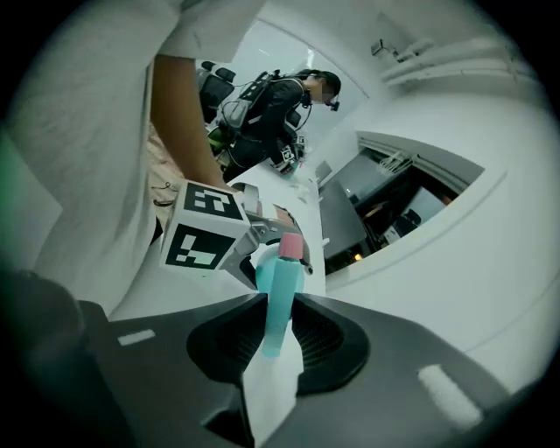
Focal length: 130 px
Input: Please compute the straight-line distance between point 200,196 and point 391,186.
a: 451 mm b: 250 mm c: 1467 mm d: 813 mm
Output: c: 1467 mm
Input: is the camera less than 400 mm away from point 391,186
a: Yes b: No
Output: b: No
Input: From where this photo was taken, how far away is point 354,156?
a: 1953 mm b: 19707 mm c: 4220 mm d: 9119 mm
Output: a: 1953 mm
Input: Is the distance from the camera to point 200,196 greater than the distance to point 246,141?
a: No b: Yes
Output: a: No
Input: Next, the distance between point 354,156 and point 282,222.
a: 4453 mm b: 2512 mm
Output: b: 2512 mm
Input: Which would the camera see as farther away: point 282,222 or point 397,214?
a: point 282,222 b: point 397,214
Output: b: point 397,214
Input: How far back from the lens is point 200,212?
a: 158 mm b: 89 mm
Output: b: 89 mm
